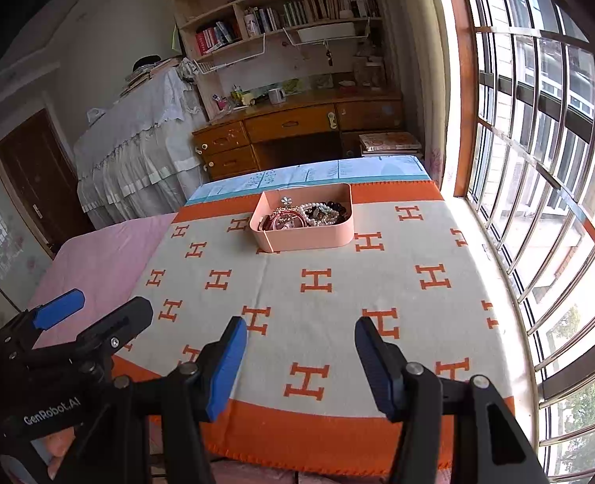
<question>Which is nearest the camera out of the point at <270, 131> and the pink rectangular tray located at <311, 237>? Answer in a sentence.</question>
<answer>The nearer to the camera, of the point at <270, 131> and the pink rectangular tray located at <311, 237>, is the pink rectangular tray located at <311, 237>.</answer>
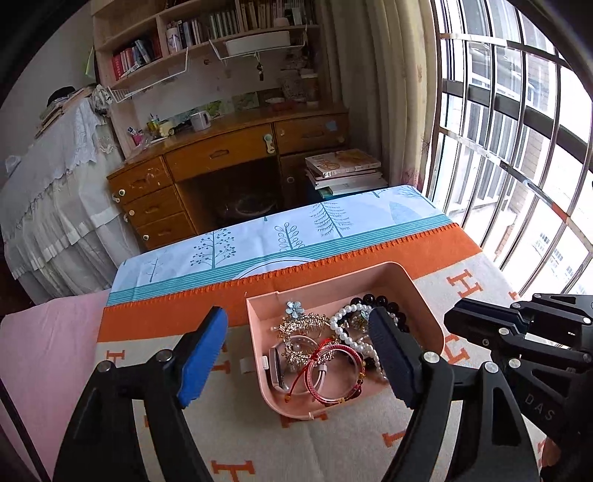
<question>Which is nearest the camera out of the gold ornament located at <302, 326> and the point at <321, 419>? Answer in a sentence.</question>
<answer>The nearer to the camera, of the gold ornament located at <302, 326> and the point at <321, 419>, is the point at <321, 419>.</answer>
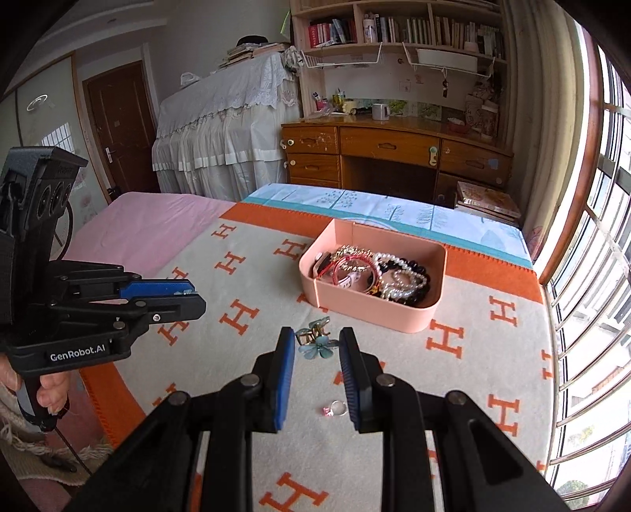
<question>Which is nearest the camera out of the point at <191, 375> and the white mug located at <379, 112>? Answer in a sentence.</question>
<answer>The nearer to the camera, of the point at <191, 375> and the white mug located at <379, 112>, is the point at <191, 375>.</answer>
